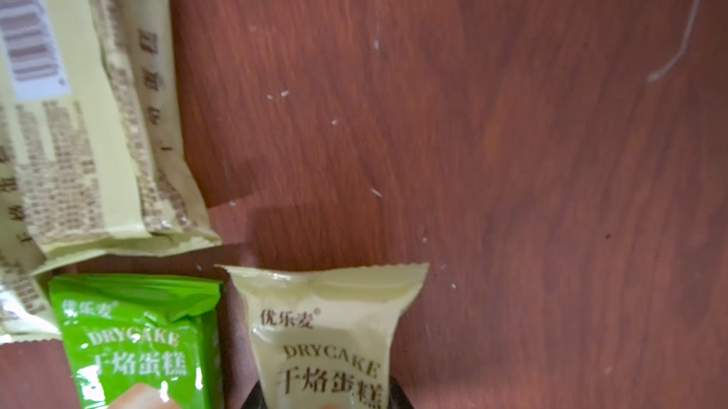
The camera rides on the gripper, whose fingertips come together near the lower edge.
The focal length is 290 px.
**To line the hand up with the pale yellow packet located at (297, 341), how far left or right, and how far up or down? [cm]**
0.9 cm left, 3.5 cm up.

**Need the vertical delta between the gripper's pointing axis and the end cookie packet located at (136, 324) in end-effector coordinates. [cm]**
3.1 cm up.

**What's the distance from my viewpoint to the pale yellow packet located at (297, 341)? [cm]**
7.0 cm.

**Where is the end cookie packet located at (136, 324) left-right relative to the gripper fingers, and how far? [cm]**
5.5 cm left.

